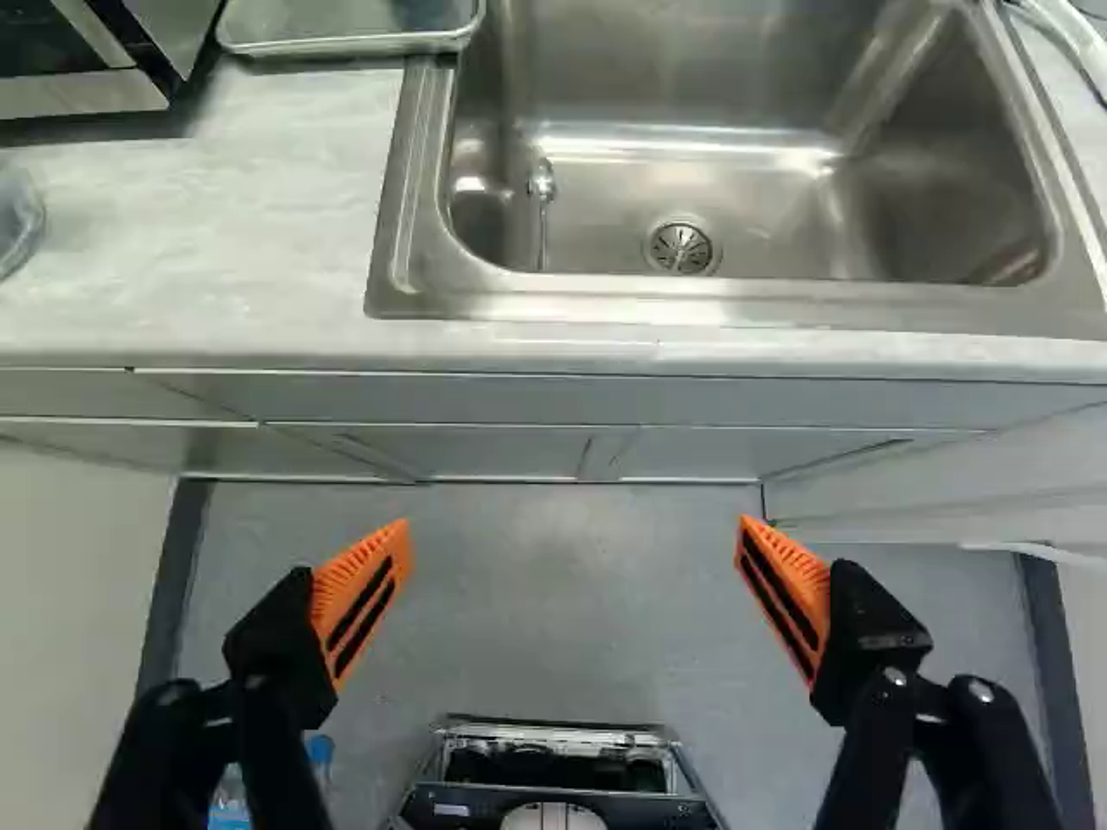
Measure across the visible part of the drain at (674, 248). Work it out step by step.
True span ≈ 9.4 cm
Opposite edges: (646, 248), (713, 248)
Apparent span = 713 − 646 = 67 px
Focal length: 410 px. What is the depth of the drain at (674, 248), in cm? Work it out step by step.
Depth = focal length × true span / apparent span = 410 × 9.4 / 67 = 57.5 cm
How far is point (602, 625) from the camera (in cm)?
104.0
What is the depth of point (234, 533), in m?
1.060
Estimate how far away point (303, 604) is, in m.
0.118
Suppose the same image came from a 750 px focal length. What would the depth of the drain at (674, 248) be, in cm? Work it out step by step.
Depth = focal length × true span / apparent span = 750 × 9.4 / 67 = 105.2 cm
